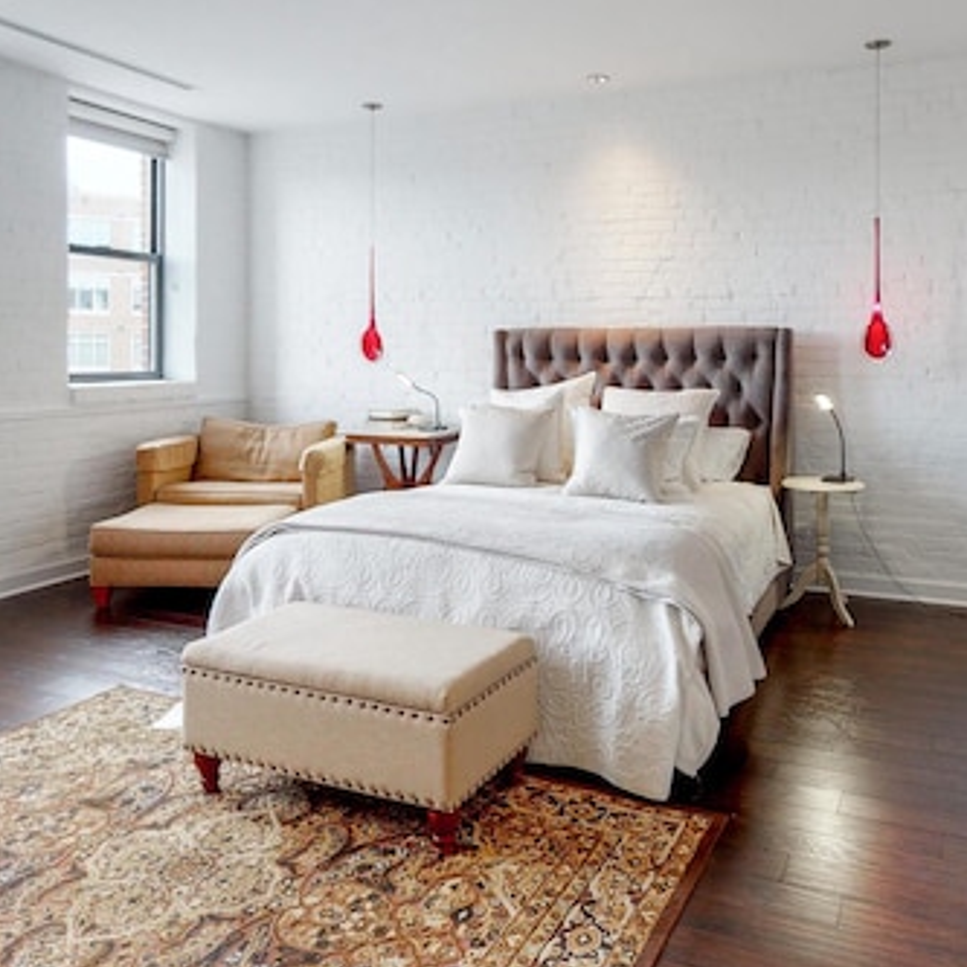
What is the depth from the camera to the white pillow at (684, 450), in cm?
428.1
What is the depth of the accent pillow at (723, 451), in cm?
466.4
